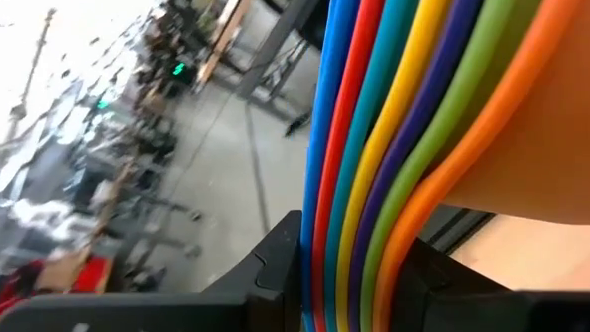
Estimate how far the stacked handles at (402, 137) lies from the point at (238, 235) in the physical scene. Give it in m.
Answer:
The vector from the point at (238, 235) to the stacked handles at (402, 137) has a length of 2.68 m.
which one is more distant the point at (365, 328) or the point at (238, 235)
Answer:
For the point at (365, 328) versus the point at (238, 235), the deeper object is the point at (238, 235).
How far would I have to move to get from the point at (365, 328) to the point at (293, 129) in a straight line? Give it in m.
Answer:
Measured in 3D, the distance from the point at (365, 328) to the point at (293, 129) is 2.51 m.
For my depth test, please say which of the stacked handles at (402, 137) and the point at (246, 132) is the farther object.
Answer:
Between the point at (246, 132) and the stacked handles at (402, 137), the one that lies farther from the camera is the point at (246, 132).
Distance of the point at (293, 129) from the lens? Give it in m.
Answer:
Seen from the camera, the point at (293, 129) lies at a depth of 2.56 m.
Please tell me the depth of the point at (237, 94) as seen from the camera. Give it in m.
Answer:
The distance from the camera to the point at (237, 94) is 2.39 m.
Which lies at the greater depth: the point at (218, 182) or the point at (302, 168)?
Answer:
Of the point at (218, 182) and the point at (302, 168), the one with the larger depth is the point at (218, 182).
